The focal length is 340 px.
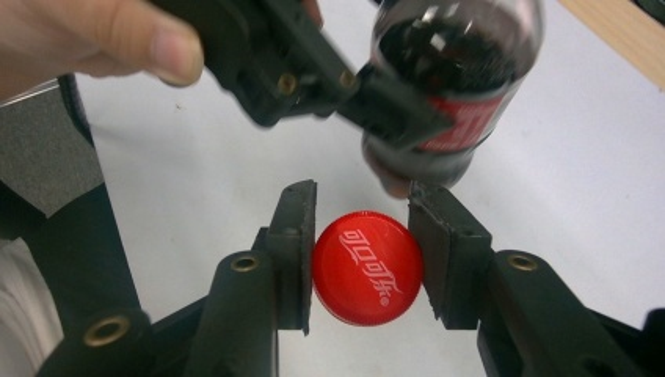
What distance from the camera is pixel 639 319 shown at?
0.24m

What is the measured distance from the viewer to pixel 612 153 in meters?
0.30

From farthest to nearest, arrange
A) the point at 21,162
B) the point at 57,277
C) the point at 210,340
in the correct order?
the point at 21,162 > the point at 57,277 > the point at 210,340

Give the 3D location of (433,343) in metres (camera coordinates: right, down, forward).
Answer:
(0.073, 0.111, 0.244)

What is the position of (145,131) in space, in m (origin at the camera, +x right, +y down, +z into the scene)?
(-0.177, -0.054, 0.321)

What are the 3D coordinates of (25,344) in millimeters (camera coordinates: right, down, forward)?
(-230, 118, 256)

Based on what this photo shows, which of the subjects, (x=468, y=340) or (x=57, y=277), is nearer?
(x=468, y=340)

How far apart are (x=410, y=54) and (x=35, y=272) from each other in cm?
34.6

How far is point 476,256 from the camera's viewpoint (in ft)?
0.24

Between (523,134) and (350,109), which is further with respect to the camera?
(523,134)

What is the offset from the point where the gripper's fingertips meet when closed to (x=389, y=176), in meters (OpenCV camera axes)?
(0.020, -0.012, 0.059)

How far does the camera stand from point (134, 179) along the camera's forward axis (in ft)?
0.99

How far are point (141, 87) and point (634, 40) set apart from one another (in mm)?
523

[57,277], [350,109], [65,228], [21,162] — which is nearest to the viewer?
[350,109]

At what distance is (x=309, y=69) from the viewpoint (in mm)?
106

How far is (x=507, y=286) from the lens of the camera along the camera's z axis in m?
0.06

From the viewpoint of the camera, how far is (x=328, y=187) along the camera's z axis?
0.961 feet

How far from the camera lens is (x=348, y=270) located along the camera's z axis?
0.09 meters

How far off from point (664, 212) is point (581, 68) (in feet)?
0.50

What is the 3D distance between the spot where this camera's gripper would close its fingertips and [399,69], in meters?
0.05

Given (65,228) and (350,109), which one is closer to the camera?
(350,109)

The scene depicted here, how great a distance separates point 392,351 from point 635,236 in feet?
0.70

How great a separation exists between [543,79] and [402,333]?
0.27m

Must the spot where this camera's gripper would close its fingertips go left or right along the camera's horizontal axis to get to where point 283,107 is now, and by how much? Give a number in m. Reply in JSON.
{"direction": "left", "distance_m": 0.023}

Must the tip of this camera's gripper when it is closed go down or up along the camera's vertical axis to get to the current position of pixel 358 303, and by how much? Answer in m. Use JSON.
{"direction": "down", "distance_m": 0.022}

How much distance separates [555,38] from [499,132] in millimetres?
136

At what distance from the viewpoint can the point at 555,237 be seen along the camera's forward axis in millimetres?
270
